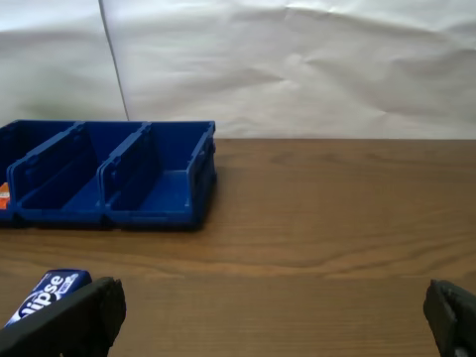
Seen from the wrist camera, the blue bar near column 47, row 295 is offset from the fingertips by 19.1 cm left.
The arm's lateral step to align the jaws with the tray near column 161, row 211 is 15.1 cm left.
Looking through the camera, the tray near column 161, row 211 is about 37.2 cm away.
